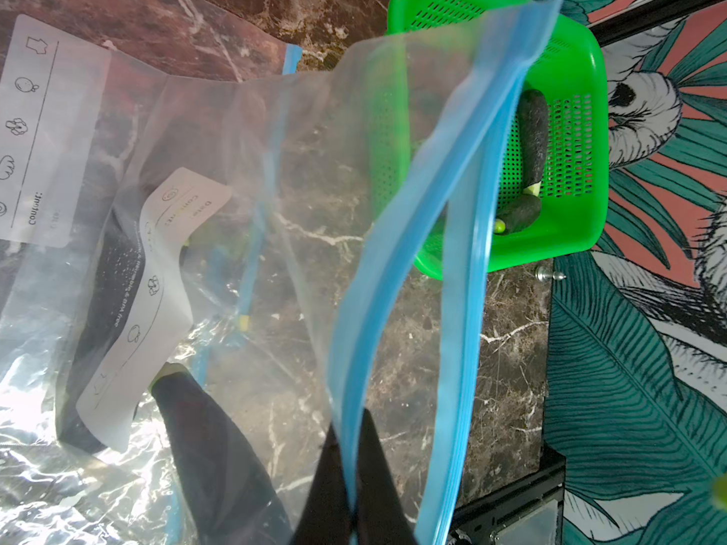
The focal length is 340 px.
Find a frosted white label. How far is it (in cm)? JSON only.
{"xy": [22, 204], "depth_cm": 22.5}
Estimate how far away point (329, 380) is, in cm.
7.8
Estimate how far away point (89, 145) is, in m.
0.243
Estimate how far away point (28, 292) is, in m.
0.228
